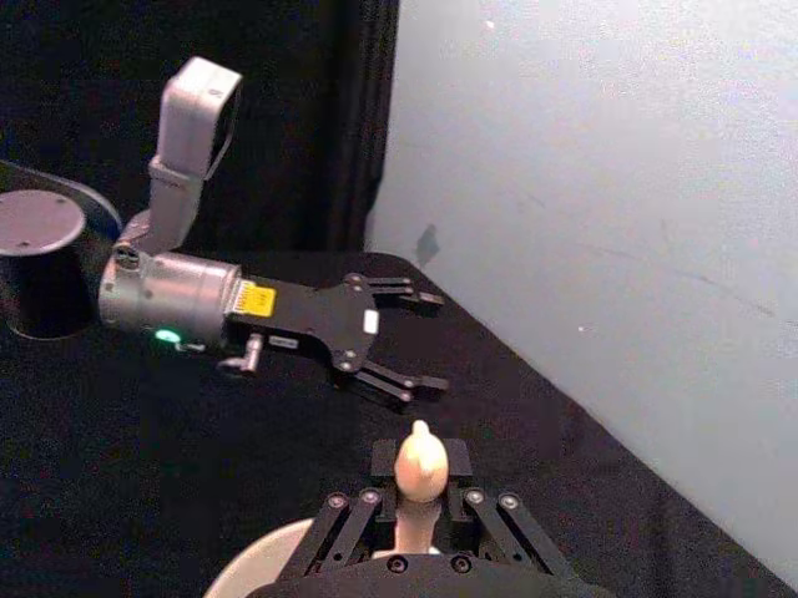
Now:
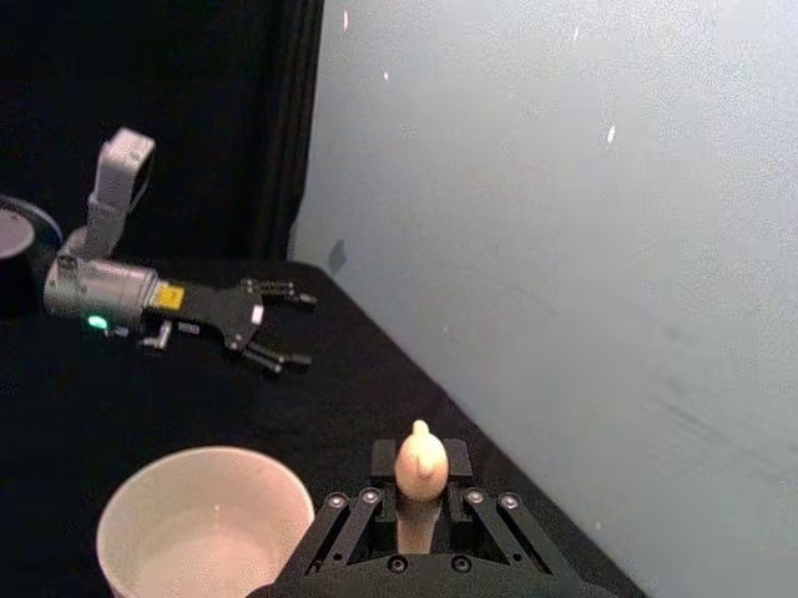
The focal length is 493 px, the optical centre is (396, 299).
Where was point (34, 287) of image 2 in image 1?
[86, 292]
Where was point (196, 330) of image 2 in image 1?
[293, 346]
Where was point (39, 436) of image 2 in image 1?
[103, 480]
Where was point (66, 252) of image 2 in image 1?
[125, 244]
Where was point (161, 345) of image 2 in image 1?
[250, 367]
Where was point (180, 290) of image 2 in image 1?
[270, 291]
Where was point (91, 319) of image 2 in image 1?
[159, 333]
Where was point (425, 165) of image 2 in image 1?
[549, 125]
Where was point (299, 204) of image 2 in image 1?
[378, 188]
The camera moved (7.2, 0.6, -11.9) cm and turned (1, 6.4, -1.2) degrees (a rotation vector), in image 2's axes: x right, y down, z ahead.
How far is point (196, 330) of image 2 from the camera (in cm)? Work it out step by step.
Match in image 1: (293, 346)
Lens distortion: small
Corrected for the turn = (293, 346) rotated by (-1, -6.4, 1.2) degrees = (233, 353)
Parallax in x = 233 − 196 = 37 px
Pixels from centre = 233 − 396 = -163 px
Depth = (focal length × move right − pixels from centre × move ahead) / parallax = (493 × 7.2 − (-163) × (-11.9)) / 37 = (3549.6 − 1939.7) / 37 = 1609.9 / 37 = 43.5 cm
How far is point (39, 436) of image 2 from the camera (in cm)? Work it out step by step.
Match in image 1: (103, 480)
Lens distortion: small
Corrected for the turn = (103, 480) rotated by (-1, -6.4, 1.2) degrees = (16, 497)
Parallax in y = 497 − 436 = 61 px
Pixels from centre = 497 − 299 = 198 px
Depth = (focal length × move down − pixels from centre × move ahead) / parallax = (493 × 0.6 − 198 × (-11.9)) / 61 = (295.8 − (-2356.2)) / 61 = 2652 / 61 = 43.5 cm
